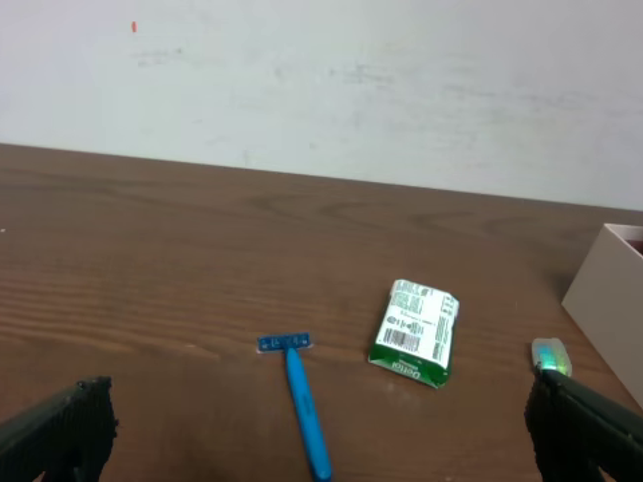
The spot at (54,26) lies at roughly twenty inches from the camera.
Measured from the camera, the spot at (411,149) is twenty-four inches away.
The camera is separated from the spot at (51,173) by twenty-one inches.
